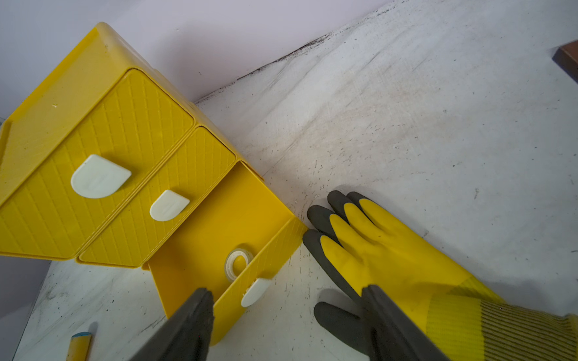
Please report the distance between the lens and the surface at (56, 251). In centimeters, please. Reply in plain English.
I'd estimate 20.9 cm.
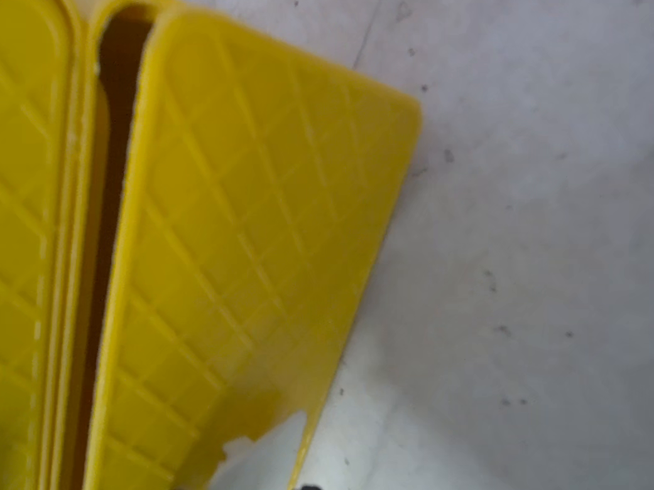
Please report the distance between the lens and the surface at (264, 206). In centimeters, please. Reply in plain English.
I'd estimate 7.6 cm.
